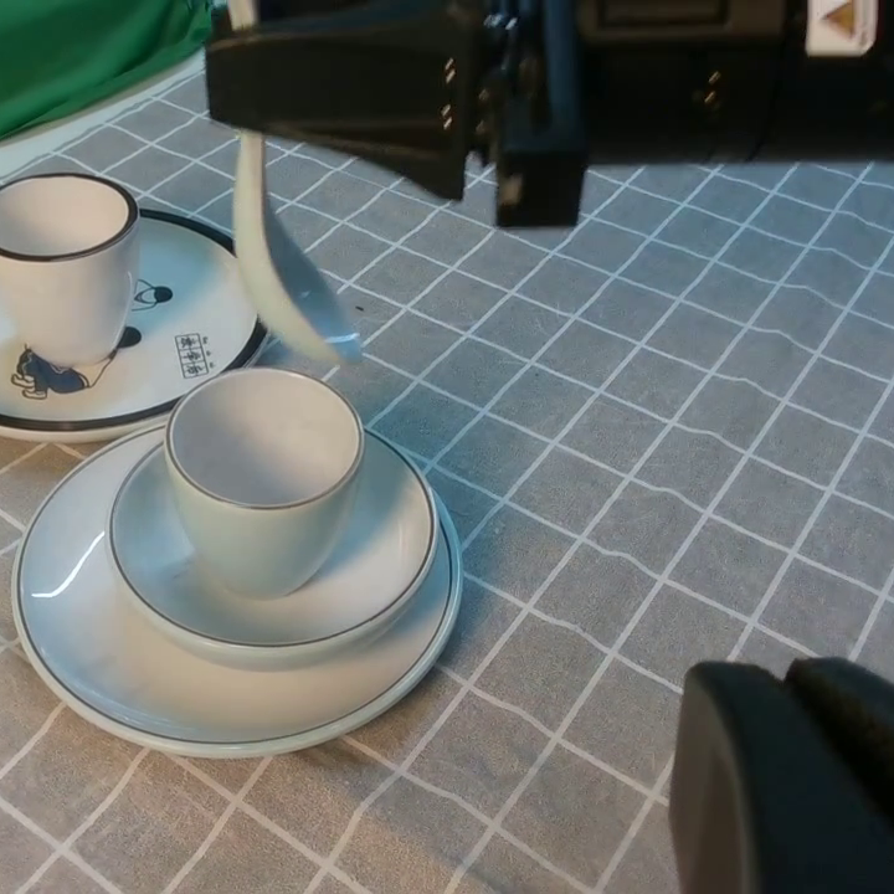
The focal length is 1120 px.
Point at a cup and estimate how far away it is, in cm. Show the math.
Pixel: (261, 430)
Opposite edges: (236, 591), (278, 369)
Apparent span = sqrt((278 - 236)^2 + (591 - 369)^2) = 226 px
Real span ≈ 8.8 cm
Depth = focal length * real span / apparent span = 1120 * 8.8 / 226 = 43.6 cm
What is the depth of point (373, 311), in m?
0.618
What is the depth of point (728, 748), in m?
0.100
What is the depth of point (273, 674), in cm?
43.2
